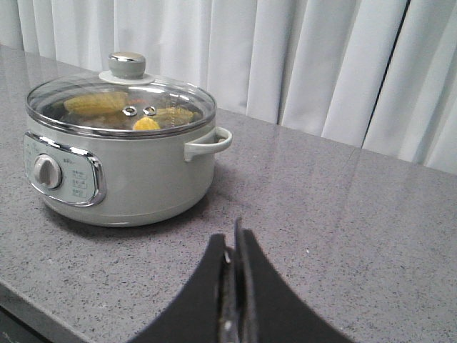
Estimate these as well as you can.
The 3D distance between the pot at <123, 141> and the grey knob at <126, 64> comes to 122 millimeters.
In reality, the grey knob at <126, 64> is 45 millimeters wide.
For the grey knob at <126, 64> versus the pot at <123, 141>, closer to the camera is the pot.
